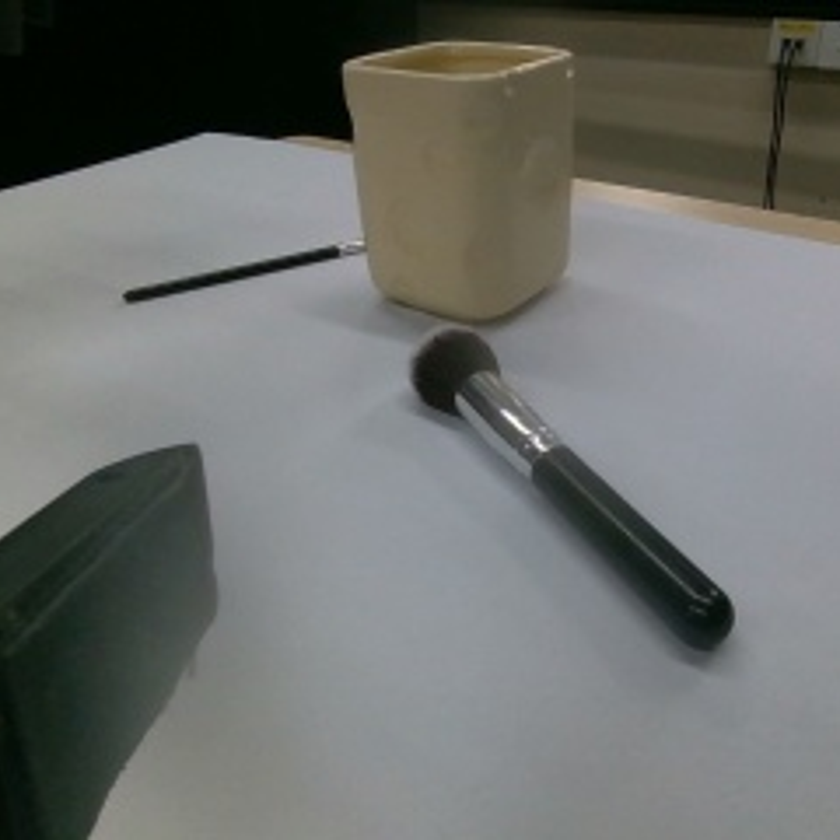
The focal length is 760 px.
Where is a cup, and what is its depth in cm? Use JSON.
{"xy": [456, 103], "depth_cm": 29.6}
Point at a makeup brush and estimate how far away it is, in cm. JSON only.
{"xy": [463, 386], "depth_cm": 28.1}
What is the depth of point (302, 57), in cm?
113.7
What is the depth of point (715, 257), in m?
0.414
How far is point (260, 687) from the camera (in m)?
0.193
